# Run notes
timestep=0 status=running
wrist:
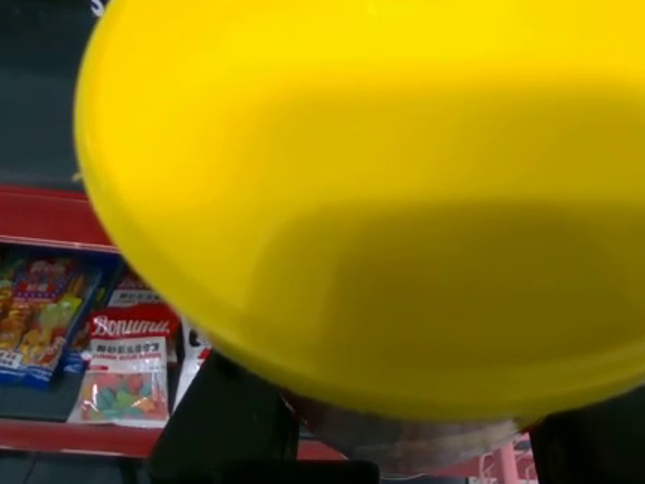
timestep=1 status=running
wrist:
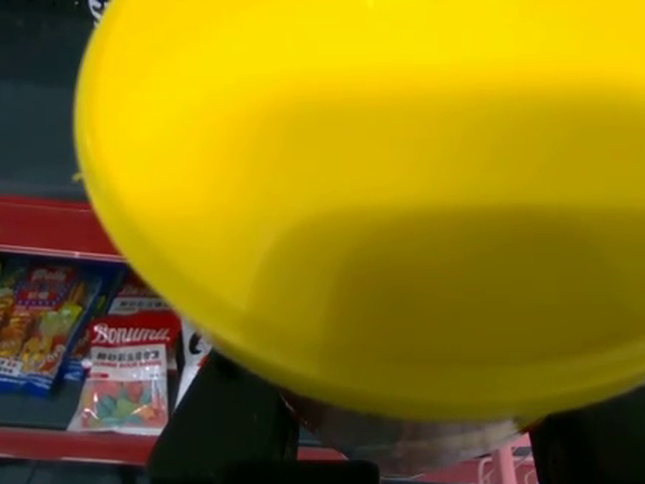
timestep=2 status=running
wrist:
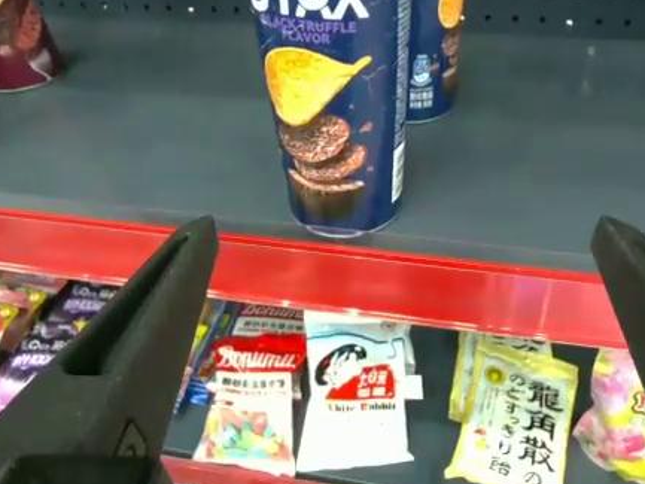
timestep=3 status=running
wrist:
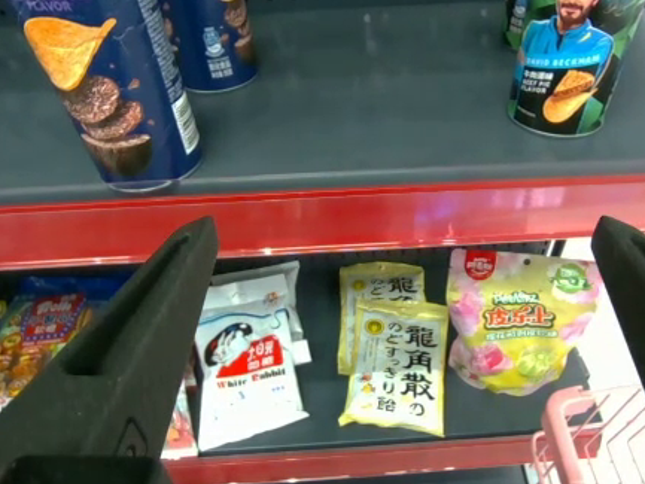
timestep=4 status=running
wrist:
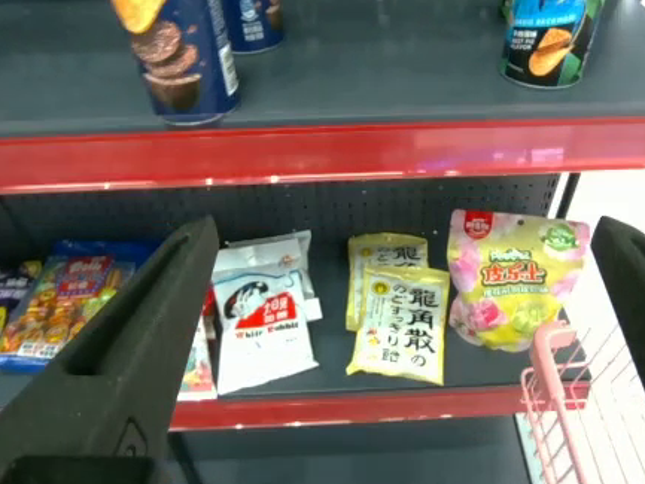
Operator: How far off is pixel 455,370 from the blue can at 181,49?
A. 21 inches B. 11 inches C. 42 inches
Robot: A.
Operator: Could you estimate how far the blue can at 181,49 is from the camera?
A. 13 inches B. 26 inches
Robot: A.
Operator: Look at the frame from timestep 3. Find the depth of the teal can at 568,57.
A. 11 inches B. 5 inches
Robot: A.
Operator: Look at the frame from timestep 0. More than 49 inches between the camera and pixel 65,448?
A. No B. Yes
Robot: A.
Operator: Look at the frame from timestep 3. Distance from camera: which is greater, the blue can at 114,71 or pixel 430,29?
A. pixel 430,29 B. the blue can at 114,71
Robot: A.
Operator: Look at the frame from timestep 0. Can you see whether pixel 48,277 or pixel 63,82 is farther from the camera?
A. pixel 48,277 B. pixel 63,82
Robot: A.
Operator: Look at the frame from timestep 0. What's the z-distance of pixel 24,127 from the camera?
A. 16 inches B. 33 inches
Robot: A.
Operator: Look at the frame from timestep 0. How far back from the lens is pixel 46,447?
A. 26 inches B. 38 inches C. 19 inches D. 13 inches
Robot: A.
